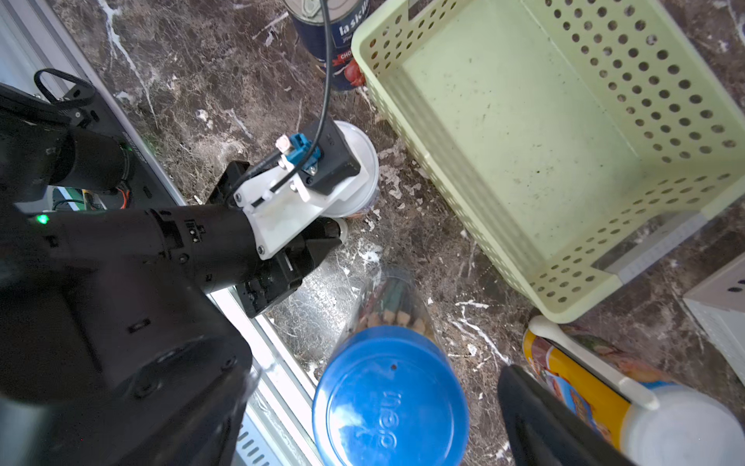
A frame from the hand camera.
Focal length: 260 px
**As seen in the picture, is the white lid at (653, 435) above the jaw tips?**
No.

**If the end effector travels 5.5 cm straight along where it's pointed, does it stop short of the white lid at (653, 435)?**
no

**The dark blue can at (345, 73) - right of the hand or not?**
no

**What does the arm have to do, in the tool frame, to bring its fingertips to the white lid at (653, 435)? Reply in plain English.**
In the gripper's own frame, the offset from the fingertips to the white lid at (653, 435) is 17.4 cm right, 8.7 cm down and 3.1 cm forward.

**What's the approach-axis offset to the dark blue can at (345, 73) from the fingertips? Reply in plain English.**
To be level with the dark blue can at (345, 73), the gripper must still advance 25.2 cm.

